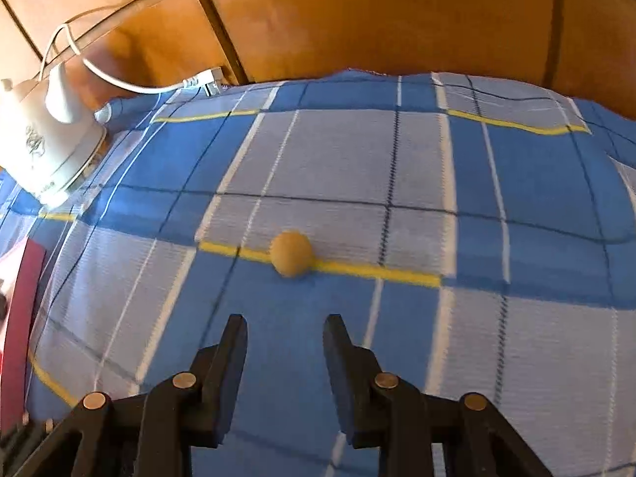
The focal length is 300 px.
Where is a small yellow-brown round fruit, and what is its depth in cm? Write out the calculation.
Location: (292, 256)
Opposite edges: (284, 231), (298, 275)
Apparent span = √((298 - 284)² + (275 - 231)²) = 46 px
Physical span ≈ 2.7 cm
Distance from the camera = focal length × physical span / apparent span = 300 × 2.7 / 46 = 17.6 cm
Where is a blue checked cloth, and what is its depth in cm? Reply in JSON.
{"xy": [497, 232], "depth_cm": 15.6}
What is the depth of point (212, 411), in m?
0.07
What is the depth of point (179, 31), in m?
0.30
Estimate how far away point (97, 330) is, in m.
0.20
